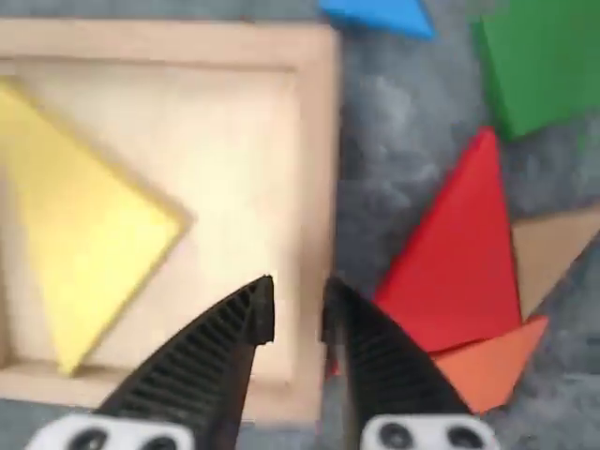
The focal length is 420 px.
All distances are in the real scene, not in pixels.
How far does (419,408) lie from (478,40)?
11.9 cm

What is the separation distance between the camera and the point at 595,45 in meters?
0.136

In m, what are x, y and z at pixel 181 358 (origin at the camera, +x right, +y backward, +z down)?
(-0.025, -0.094, 0.030)

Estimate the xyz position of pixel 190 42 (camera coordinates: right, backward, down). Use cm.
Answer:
(-3.4, -13.7, -5.7)

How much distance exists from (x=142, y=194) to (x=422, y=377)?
11.4 centimetres

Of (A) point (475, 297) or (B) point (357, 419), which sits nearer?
(B) point (357, 419)

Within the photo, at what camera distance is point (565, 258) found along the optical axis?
155mm

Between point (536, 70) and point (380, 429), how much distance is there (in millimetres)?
123

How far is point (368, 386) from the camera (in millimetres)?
88

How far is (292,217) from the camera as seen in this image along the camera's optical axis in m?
0.154

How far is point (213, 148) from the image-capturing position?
5.96 inches

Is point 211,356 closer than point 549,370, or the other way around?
point 211,356

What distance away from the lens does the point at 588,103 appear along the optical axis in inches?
5.49

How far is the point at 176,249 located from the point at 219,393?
0.085m

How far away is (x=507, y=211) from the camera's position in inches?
6.05

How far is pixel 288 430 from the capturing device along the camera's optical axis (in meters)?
0.171

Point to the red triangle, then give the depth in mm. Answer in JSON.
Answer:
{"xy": [460, 262], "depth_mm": 154}
